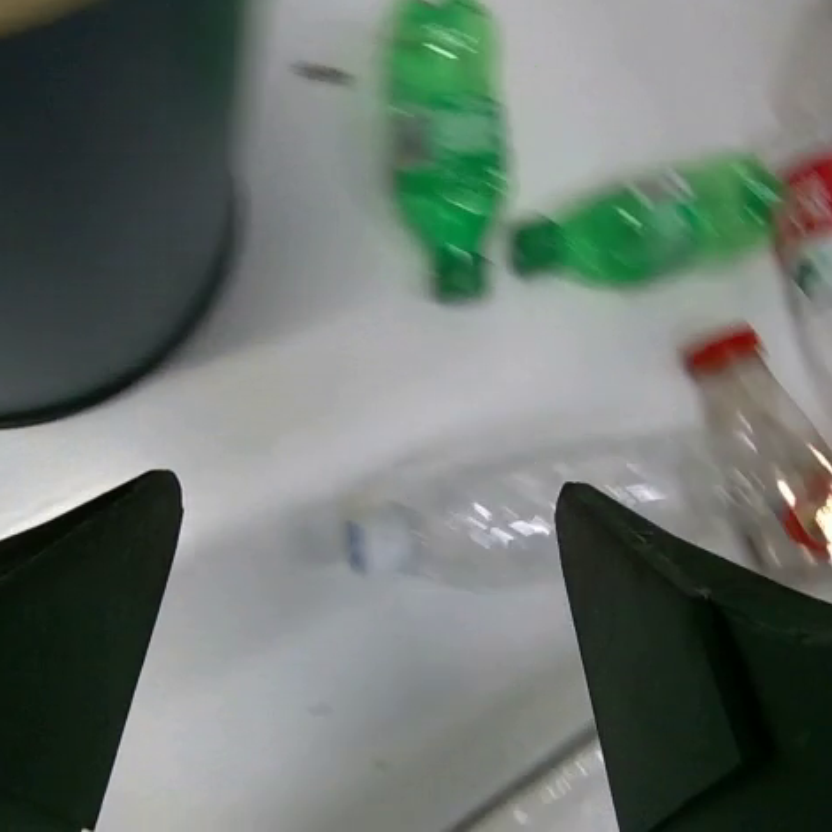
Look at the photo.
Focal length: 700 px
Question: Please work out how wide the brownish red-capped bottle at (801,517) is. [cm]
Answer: Approximately 6.1 centimeters.

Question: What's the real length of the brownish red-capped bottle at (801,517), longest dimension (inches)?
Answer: 5.7 inches end to end.

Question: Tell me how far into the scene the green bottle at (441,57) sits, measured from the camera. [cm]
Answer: Roughly 35.0 centimeters from the viewpoint.

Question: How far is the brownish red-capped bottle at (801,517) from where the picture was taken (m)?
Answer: Around 0.384 meters.

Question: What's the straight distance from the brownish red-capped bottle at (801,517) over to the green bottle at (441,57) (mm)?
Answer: Looks like 314 millimeters.

